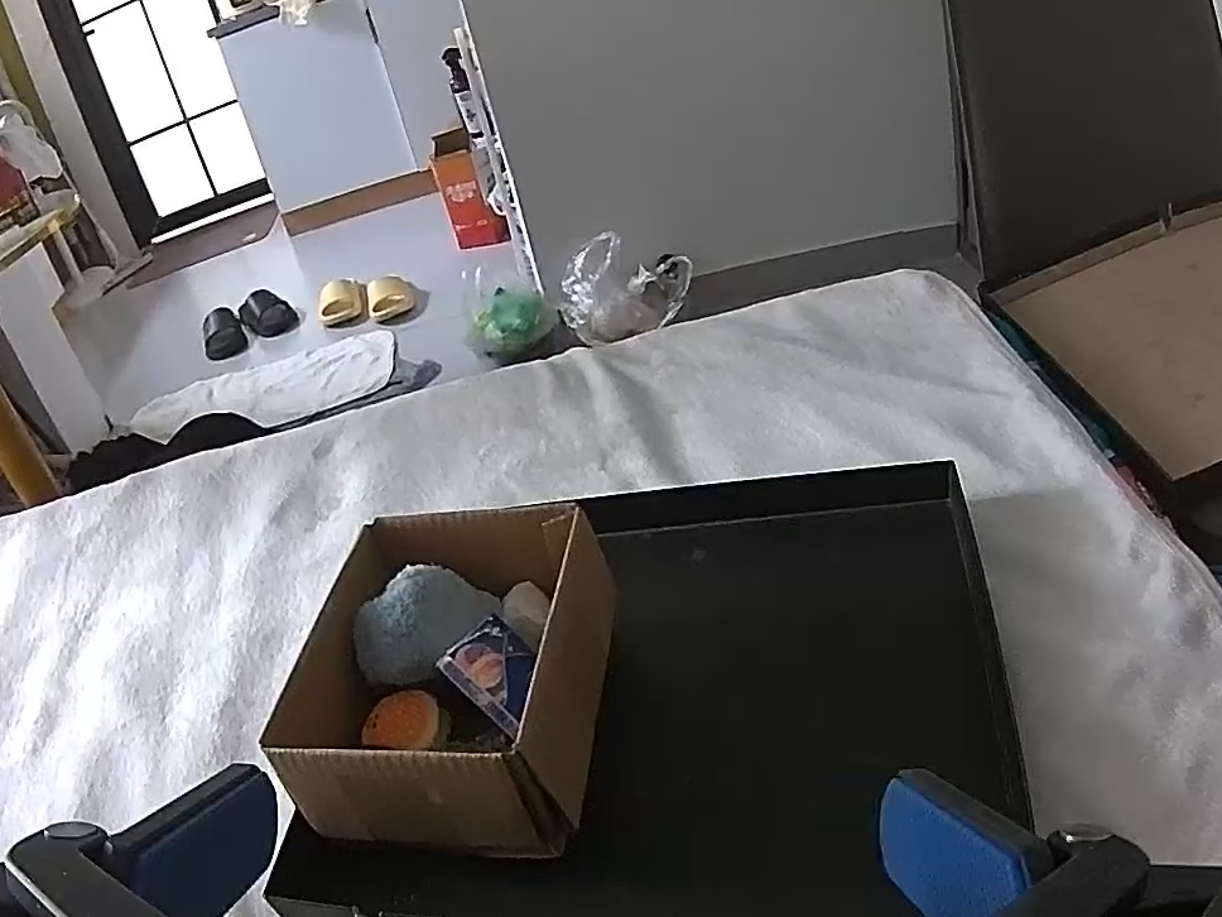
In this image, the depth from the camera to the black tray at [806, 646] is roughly 568mm.
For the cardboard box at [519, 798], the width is 177mm.
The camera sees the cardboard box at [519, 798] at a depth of 443mm.
